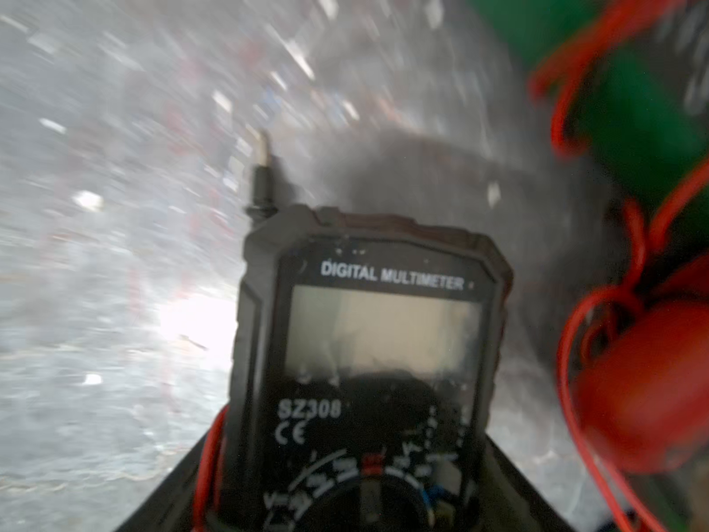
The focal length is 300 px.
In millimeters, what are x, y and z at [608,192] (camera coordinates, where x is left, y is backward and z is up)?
(-91, -109, 25)

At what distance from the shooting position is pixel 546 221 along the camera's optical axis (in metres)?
0.11

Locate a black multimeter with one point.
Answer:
[373, 350]

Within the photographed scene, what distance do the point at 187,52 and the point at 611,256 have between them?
168 millimetres

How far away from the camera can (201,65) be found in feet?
0.34

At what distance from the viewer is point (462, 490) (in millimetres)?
72

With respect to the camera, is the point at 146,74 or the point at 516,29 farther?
the point at 146,74

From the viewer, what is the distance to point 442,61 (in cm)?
10.2

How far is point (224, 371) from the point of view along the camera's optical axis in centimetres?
12.4

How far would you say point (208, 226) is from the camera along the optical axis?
0.374 ft

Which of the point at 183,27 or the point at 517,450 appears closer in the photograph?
the point at 183,27

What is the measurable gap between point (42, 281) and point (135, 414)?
0.209 feet

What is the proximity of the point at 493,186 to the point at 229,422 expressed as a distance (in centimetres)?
10.6

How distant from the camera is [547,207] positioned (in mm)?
110

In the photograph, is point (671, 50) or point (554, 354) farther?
point (554, 354)

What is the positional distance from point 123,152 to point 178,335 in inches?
2.70

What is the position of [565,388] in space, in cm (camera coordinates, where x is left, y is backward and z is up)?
(-6.5, -9.2, -3.5)

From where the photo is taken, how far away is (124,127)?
0.11 metres
